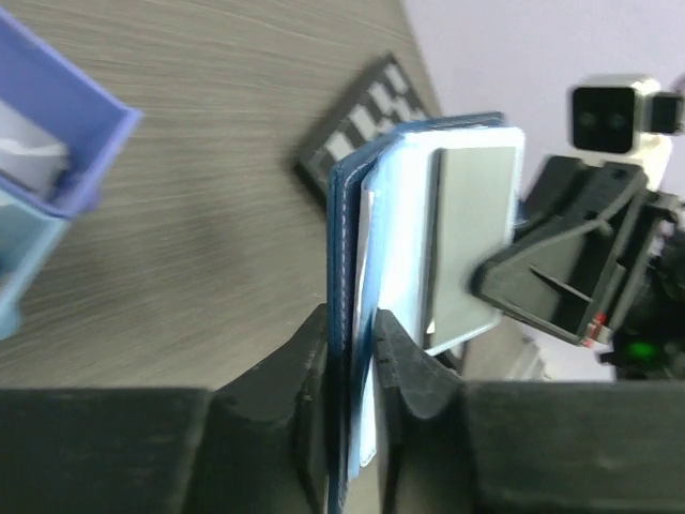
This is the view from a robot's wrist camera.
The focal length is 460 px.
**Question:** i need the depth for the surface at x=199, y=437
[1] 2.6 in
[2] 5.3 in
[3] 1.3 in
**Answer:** 3

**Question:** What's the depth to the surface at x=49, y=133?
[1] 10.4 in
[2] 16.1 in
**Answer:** 1

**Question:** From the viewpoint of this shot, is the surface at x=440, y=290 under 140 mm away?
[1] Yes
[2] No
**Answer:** 2

